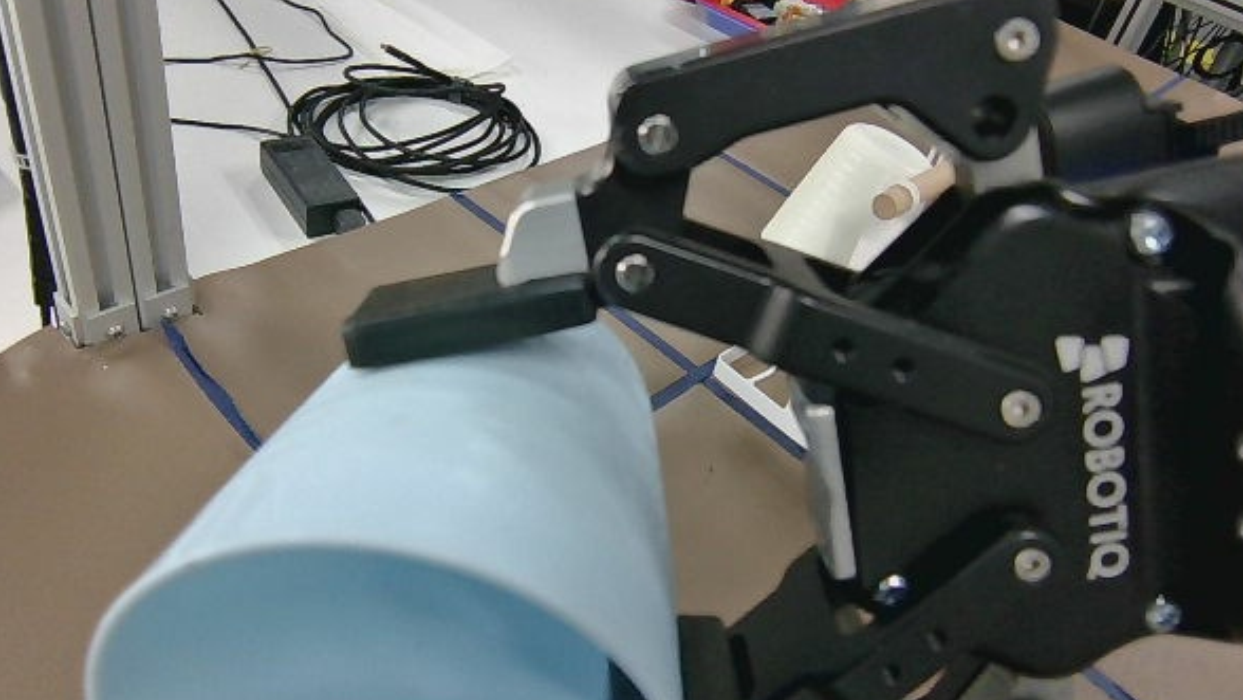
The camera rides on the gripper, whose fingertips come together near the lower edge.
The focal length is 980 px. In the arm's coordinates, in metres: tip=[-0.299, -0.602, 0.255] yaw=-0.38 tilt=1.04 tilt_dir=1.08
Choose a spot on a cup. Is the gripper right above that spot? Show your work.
Cup: at (432, 533)
Spot straight below the gripper: below the picture
Error right in the picture ≈ -0.042 m
Error up in the picture ≈ -0.014 m, after correcting for the viewing angle (in raw pixels, the point is above the landing spot)
Picture right, in the arm's axes = (cos(yaw), sin(yaw)) = (cos(-0.38), sin(-0.38)) = (0.929, -0.371)
Picture up, in the arm's axes = (-sin(yaw), cos(yaw)) = (0.371, 0.929)
Move = error right × picture right + error up × picture up = -0.042 × (0.929, -0.371) + (-0.014) × (0.371, 0.929) = (-0.044, 0.003) m
New position = tip + move = (-0.299, -0.602) + (-0.044, 0.003) = (-0.343, -0.599) m
Distance to move = √((-0.044)² + 0.003²) = 0.044 m
Lined up (within 0.02 m)? 0.044 ≥ 0.02, so no
